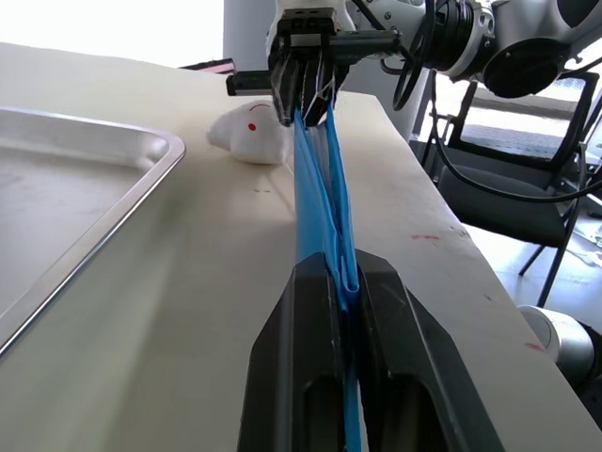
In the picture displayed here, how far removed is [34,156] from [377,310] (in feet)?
1.06

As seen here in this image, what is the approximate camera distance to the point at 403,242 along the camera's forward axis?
25.4cm

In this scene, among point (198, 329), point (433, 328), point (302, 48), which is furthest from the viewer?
point (302, 48)

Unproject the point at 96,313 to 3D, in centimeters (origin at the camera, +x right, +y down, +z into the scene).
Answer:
(-9.5, 4.0, 16.9)

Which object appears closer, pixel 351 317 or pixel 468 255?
pixel 351 317

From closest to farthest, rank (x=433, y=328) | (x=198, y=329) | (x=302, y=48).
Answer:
(x=433, y=328)
(x=198, y=329)
(x=302, y=48)

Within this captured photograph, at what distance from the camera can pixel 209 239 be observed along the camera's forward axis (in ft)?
0.75

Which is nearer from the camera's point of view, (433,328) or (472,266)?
(433,328)

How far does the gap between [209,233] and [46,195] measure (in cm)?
11.5

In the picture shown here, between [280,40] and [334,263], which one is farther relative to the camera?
[280,40]

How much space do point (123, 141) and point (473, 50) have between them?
0.30 metres

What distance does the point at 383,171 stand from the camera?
1.145ft

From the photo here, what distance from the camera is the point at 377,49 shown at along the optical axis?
0.23m

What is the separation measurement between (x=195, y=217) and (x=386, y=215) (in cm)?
14.1

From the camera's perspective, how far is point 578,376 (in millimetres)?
320

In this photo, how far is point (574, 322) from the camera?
13.84 inches

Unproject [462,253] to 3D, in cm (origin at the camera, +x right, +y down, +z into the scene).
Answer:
(10.7, 1.9, 24.7)

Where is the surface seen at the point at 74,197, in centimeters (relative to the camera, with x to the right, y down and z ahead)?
(-15.2, -1.9, 24.5)

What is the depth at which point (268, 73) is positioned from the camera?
247 millimetres

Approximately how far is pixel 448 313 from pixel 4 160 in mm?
331

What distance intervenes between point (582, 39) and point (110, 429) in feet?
1.29

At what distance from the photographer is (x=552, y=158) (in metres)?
1.27

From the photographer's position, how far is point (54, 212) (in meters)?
0.23
